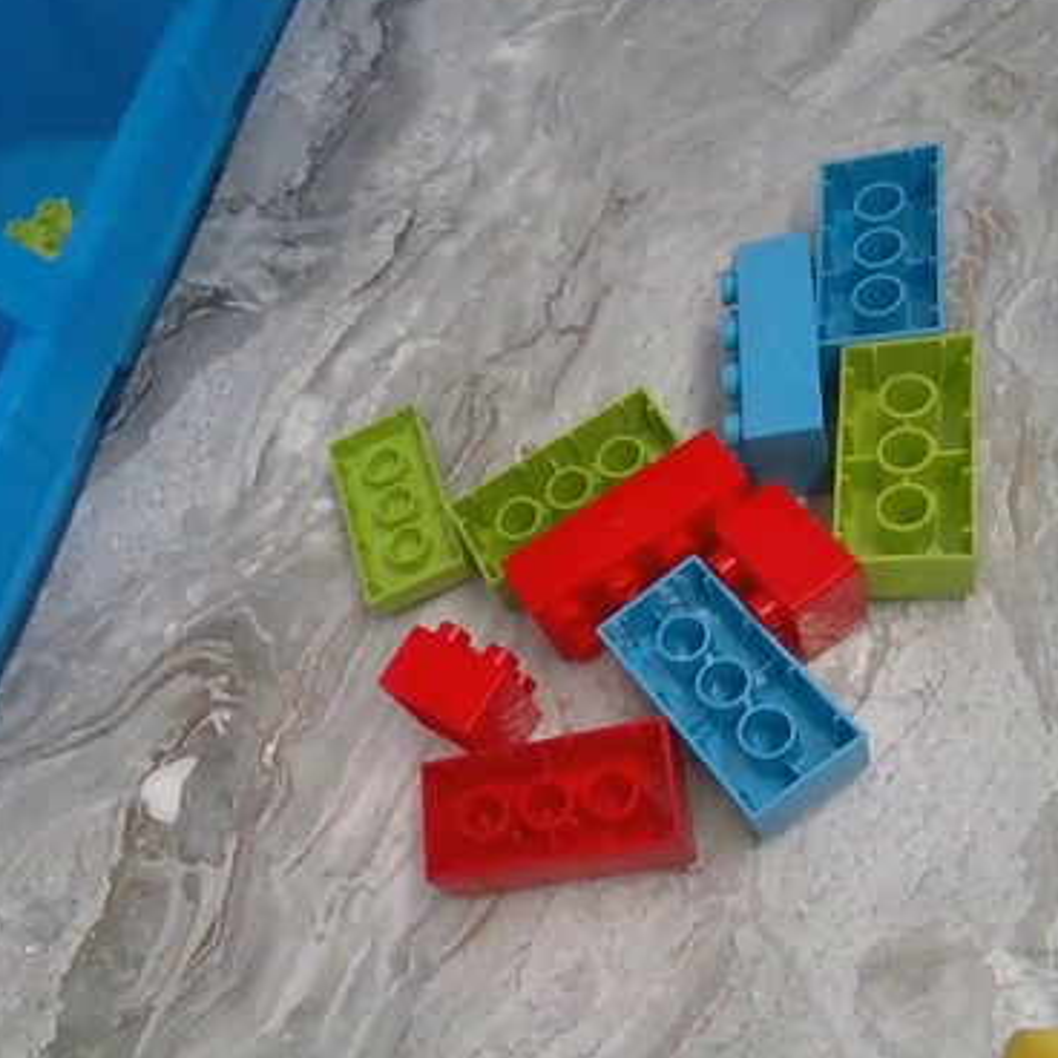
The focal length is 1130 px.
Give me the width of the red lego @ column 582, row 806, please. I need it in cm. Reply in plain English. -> The span of the red lego @ column 582, row 806 from edge to edge is 3.5 centimetres.
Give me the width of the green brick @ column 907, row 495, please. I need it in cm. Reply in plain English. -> The span of the green brick @ column 907, row 495 from edge to edge is 3.2 centimetres.
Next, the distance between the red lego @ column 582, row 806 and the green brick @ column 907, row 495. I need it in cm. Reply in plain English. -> From the red lego @ column 582, row 806 to the green brick @ column 907, row 495 it is 10.8 centimetres.
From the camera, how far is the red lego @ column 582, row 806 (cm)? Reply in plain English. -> The camera sees the red lego @ column 582, row 806 at a depth of 27.4 centimetres.
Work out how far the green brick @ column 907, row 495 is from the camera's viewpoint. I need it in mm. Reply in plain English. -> The range from the camera to the green brick @ column 907, row 495 is 271 millimetres.
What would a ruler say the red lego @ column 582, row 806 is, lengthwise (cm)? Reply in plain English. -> Tip to tip, the red lego @ column 582, row 806 measures about 6.6 centimetres.
